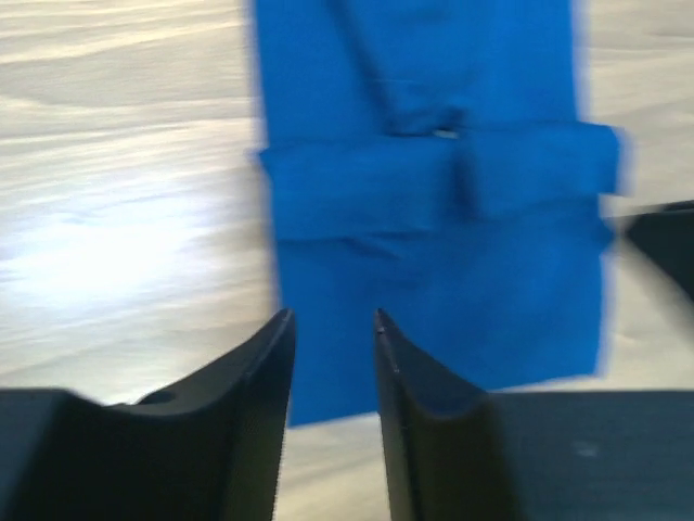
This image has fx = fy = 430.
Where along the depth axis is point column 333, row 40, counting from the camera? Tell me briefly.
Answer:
Point column 333, row 40 is at a depth of 23.3 cm.
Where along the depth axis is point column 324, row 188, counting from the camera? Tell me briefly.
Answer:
Point column 324, row 188 is at a depth of 21.6 cm.
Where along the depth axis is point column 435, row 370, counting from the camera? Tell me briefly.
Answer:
Point column 435, row 370 is at a depth of 9.0 cm.
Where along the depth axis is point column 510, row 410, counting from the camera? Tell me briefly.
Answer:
Point column 510, row 410 is at a depth of 3.3 cm.
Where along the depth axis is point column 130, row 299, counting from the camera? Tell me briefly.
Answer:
Point column 130, row 299 is at a depth of 22.2 cm.
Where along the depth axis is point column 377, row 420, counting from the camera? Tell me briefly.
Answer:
Point column 377, row 420 is at a depth of 25.8 cm.
